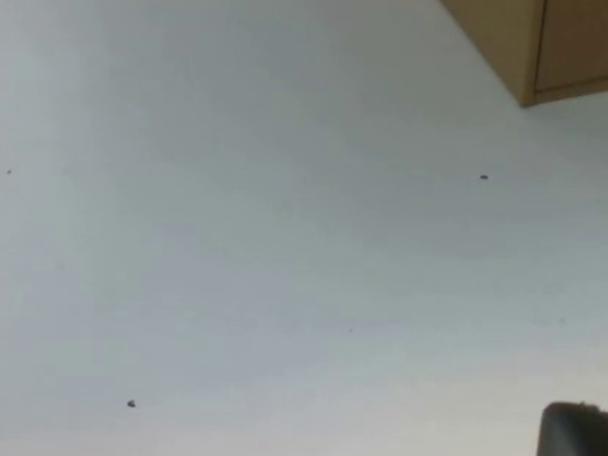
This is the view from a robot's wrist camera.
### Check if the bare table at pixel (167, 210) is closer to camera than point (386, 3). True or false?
true

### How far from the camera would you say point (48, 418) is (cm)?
29.3

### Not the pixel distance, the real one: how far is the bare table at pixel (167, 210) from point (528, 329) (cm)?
15.7

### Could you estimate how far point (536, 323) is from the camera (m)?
0.306

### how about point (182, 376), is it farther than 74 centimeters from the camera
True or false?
false

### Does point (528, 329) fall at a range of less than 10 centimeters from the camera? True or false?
false

